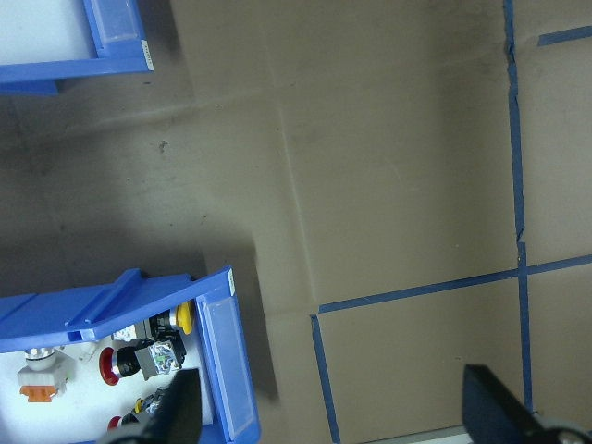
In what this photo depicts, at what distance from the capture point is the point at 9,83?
0.33 meters

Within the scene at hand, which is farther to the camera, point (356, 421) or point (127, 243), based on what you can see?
point (356, 421)

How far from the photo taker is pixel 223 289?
0.41 meters

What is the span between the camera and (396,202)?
0.45m

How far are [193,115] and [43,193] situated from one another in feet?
0.58

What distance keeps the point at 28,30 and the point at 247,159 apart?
0.734ft

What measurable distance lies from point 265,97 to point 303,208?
119 millimetres

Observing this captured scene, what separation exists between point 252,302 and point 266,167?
0.498 ft

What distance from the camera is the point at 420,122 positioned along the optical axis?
1.420ft

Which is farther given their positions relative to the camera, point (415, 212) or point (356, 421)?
point (356, 421)

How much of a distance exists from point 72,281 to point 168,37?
276mm

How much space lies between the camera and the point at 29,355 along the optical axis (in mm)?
433

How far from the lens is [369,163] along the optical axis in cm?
44.2

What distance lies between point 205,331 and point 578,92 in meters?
0.44

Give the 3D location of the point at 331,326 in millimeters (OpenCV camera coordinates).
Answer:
(36, 119, 487)

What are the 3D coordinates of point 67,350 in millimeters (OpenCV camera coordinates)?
(-245, 136, 451)

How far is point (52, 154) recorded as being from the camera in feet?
1.41

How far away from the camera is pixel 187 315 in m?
0.43

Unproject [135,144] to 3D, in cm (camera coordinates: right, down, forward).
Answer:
(-16.5, -7.7, 42.9)

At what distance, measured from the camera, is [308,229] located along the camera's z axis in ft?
1.50

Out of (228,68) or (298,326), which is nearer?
(228,68)
